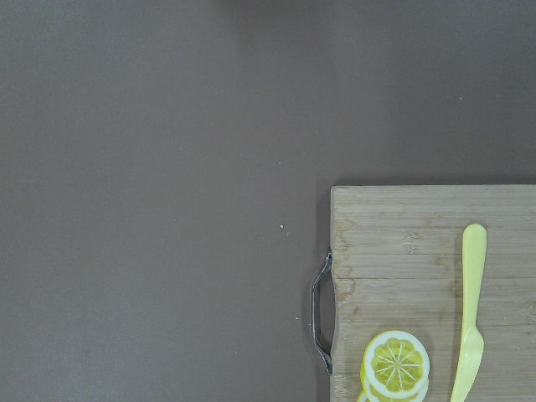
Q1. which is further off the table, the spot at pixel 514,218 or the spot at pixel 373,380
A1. The spot at pixel 373,380.

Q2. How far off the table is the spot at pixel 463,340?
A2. 0.9 inches.

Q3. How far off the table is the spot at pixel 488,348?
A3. 0.7 inches.

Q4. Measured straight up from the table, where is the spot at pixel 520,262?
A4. 0.6 inches.

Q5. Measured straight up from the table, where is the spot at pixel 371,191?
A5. 0.6 inches.

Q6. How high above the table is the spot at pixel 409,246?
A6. 0.6 inches.

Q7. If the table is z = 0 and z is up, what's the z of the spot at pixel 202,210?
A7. 0.0 inches.

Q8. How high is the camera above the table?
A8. 14.4 inches.

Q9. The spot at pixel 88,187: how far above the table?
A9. 0.0 inches.

